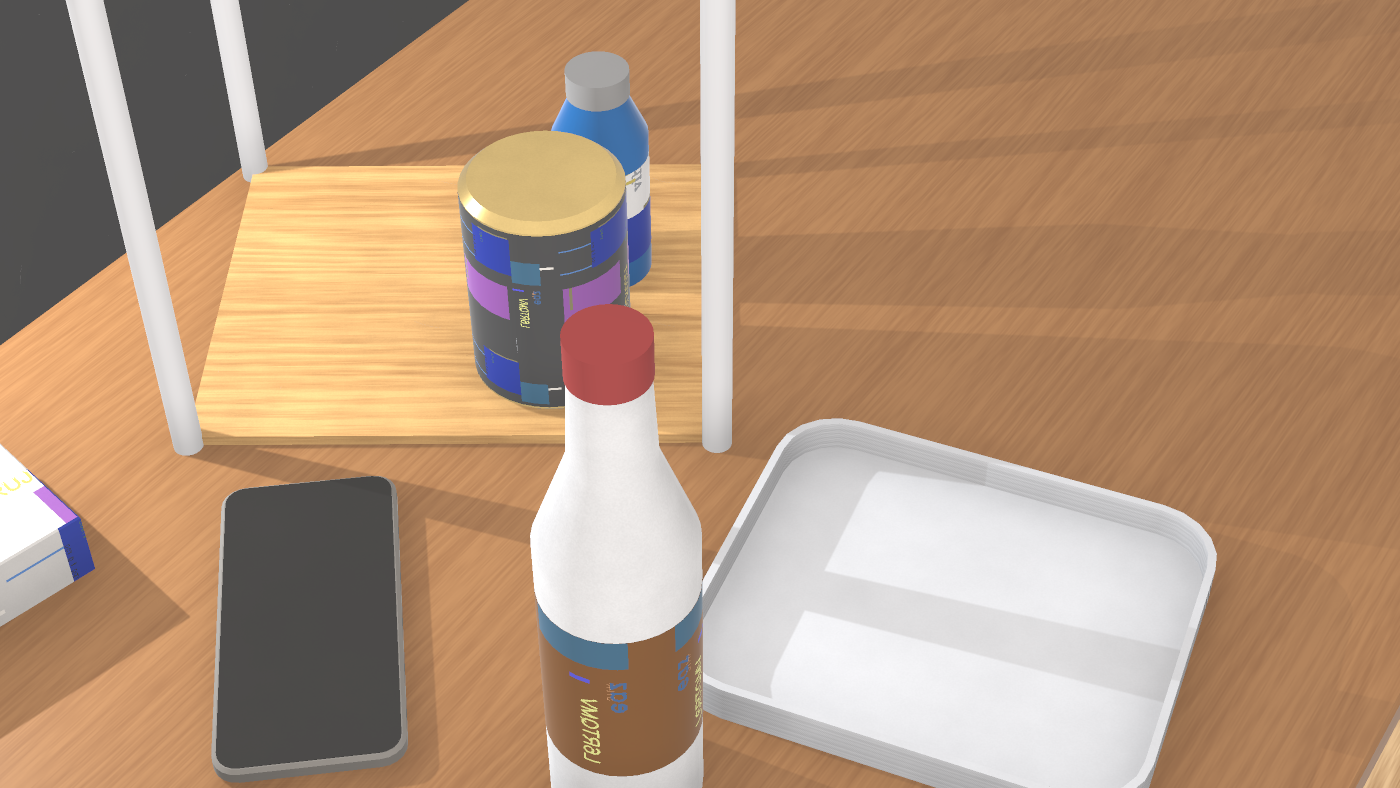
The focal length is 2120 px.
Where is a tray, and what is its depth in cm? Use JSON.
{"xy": [952, 614], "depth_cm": 89.2}
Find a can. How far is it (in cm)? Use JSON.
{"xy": [539, 254], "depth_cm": 91.4}
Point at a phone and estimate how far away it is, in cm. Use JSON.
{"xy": [309, 631], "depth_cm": 88.0}
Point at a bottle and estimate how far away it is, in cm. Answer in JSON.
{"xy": [618, 575], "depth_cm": 71.6}
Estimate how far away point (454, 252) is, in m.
1.07
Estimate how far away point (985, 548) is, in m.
0.92
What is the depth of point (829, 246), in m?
1.08
